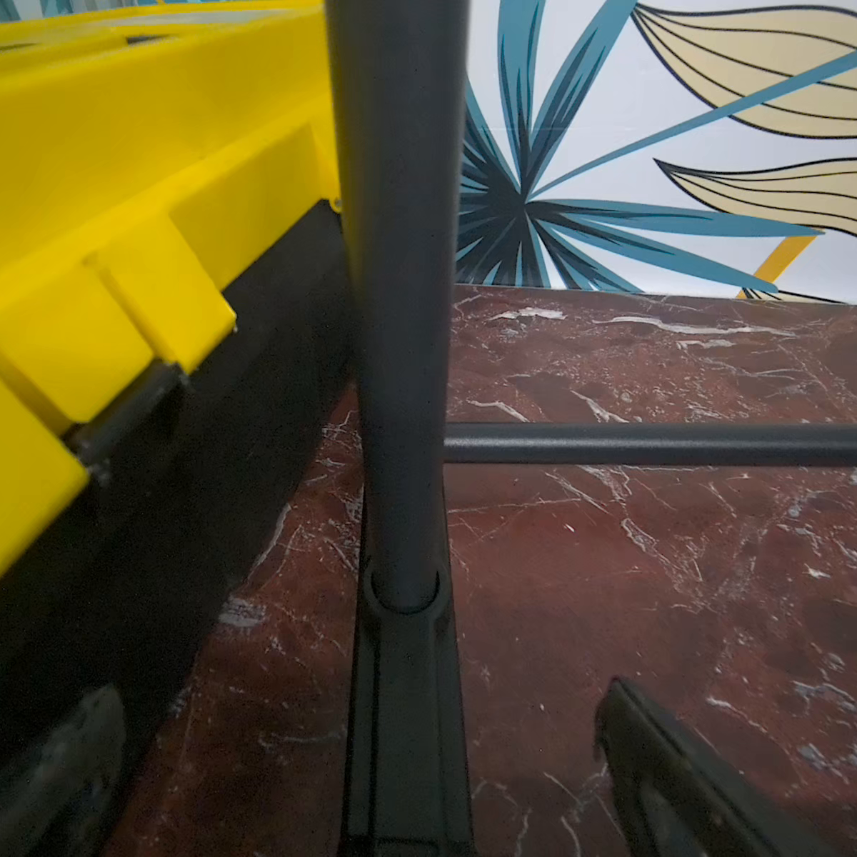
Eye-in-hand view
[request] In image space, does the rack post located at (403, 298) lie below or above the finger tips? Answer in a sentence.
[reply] In the picture, the rack post located at (403, 298) is above the finger tips.
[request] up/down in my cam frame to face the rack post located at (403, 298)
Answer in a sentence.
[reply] For the fingers to point right at the rack post located at (403, 298), the wrist-cam view says move up.
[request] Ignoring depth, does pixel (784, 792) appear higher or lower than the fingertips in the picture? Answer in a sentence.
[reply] Pixel (784, 792) is lower in the picture.
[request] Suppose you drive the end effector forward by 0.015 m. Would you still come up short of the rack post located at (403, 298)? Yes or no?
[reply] yes
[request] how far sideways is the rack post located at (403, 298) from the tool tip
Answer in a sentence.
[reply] The side-to-side move that centers the gripper on the rack post located at (403, 298) is 0.008 m right.
